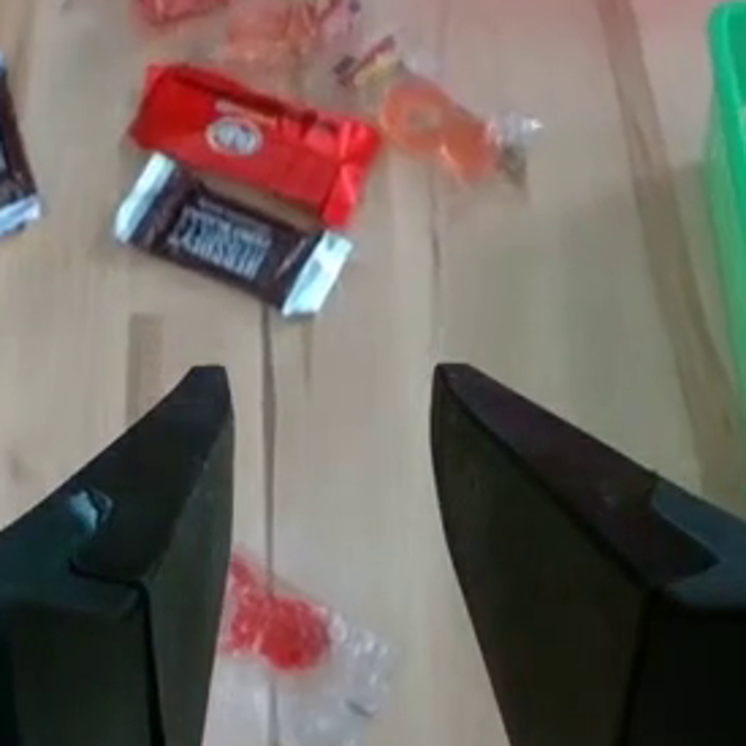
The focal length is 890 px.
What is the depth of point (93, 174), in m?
0.312
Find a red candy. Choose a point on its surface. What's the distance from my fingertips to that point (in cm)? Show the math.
Where the fingertips would meet: pixel (356, 416), depth ≈ 10.9 cm
Red candy: pixel (240, 134), depth ≈ 29.3 cm
Ahead = object depth - fingertip depth = 29.3 - 10.9 = 18.4 cm
Right of the fingertips ≈ -2.1 cm
Down from the fingertips ≈ -6.2 cm
Straight-line distance = sqrt(ahead^2 + right^2 + down^2) = sqrt(18.4^2 + (-2.1)^2 + (-6.2)^2) = 19.5 cm
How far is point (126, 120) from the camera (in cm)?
31.9
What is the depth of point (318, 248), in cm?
28.2
